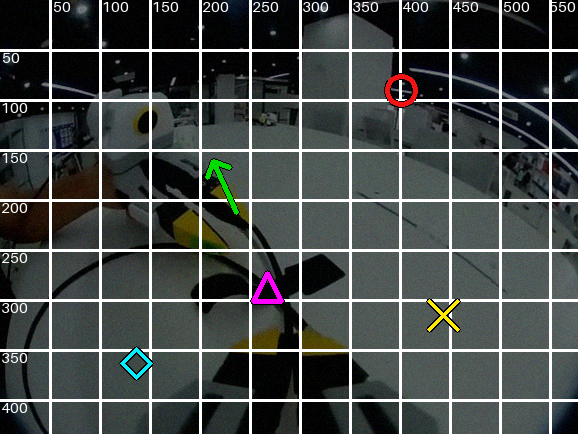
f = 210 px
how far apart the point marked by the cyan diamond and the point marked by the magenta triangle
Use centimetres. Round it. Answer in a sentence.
They're about 12 centimeters apart.
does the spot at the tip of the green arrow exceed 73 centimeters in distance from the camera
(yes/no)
no
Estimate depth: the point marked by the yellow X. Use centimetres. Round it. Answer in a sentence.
The camera is 13 centimeters from the point marked by the yellow X.
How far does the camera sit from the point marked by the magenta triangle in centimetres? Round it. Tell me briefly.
Roughly 15 centimeters.
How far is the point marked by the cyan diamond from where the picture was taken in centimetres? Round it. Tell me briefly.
Approximately 8 centimeters.
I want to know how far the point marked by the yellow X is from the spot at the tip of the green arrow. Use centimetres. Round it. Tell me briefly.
Roughly 52 centimeters.
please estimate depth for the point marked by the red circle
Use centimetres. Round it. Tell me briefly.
477 centimeters or so.
